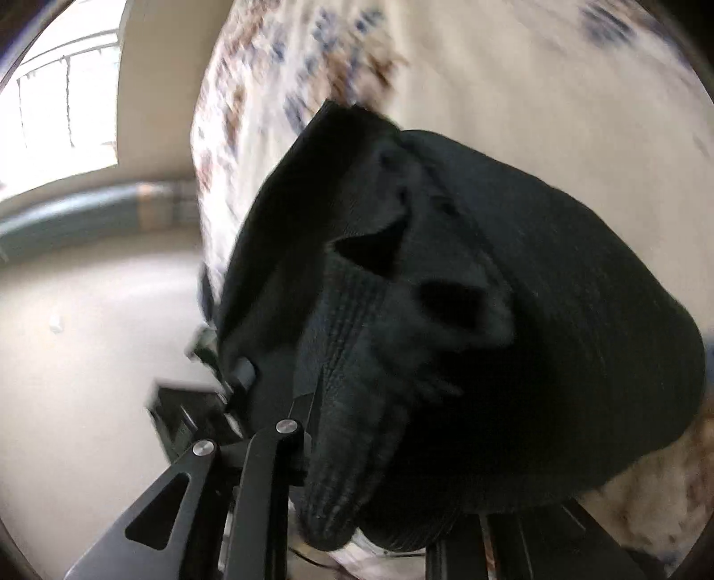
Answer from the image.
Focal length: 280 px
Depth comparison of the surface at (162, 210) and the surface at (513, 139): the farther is the surface at (162, 210).
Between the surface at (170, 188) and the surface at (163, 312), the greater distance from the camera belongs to the surface at (163, 312).
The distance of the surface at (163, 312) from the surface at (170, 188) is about 28.5 inches.
